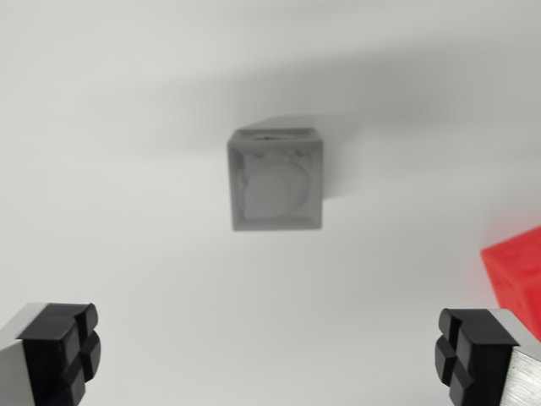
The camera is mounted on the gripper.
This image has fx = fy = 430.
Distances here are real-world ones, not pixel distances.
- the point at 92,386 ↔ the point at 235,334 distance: 12.8 cm.
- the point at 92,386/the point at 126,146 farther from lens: The point at 92,386.
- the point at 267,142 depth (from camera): 24.2 cm.
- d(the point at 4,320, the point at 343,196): 28.1 cm.
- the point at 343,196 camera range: 30.5 cm.
